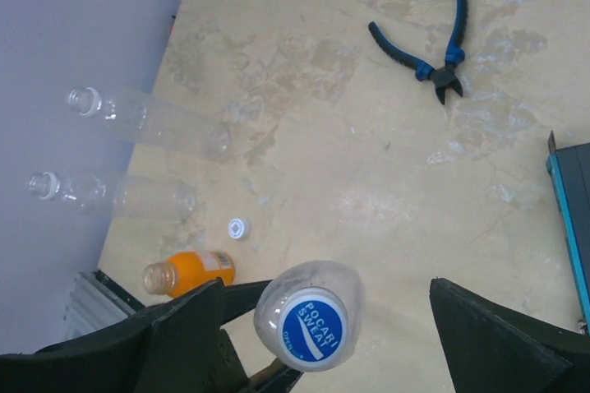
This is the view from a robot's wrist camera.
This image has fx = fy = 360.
Measuring horizontal pixel position from the image's left edge, is the orange bottle near (174, 275) farther from that edge than the blue bottle cap near (312, 326)? Answer: No
To crop away whatever lies beyond the blue bottle cap near (312, 326), on the side opposite the orange bottle near (174, 275), which edge of the image would you trim, left or right? Answer: Right
Sorting items by how far they are from the camera, farthest first, does the orange bottle near (174, 275) come after the blue bottle cap near (312, 326)? Answer: No
